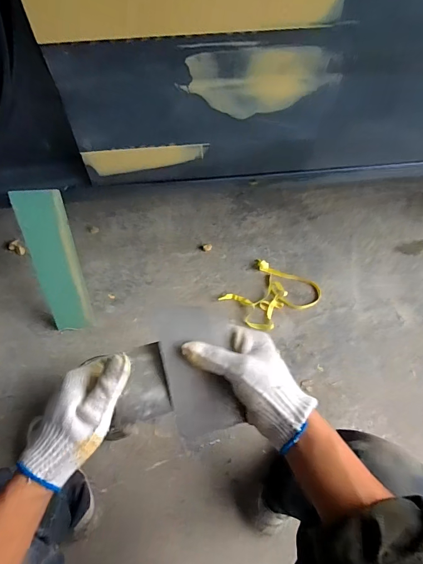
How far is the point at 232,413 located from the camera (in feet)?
1.198

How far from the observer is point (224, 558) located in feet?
2.352

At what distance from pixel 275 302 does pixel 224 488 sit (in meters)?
0.508

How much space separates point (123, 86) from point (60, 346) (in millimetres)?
709

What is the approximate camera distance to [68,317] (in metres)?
0.963

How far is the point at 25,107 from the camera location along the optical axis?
65.4 cm

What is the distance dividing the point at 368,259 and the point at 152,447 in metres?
0.863

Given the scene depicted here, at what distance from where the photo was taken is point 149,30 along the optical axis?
51.0 cm

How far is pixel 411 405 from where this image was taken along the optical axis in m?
0.897

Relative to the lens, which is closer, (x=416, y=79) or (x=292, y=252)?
(x=416, y=79)

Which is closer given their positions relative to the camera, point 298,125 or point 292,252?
point 298,125

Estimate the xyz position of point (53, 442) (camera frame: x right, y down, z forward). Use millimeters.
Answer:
(-144, 146, 313)

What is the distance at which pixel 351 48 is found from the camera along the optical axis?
1.883ft

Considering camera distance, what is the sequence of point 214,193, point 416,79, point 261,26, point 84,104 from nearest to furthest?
point 261,26 → point 84,104 → point 416,79 → point 214,193

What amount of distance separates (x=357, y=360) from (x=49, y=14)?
3.200 feet

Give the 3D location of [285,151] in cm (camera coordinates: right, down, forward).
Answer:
(15.4, -27.1, 74.3)

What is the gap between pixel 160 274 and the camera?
3.751ft

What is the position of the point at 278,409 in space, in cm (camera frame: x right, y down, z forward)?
(6.1, 11.7, 32.0)

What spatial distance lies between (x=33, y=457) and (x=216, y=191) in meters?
1.076

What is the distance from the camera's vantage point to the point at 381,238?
1.221 m

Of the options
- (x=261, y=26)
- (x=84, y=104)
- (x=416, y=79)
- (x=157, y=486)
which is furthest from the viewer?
(x=157, y=486)

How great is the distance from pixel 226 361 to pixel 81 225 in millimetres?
1045

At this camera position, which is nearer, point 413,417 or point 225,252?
point 413,417
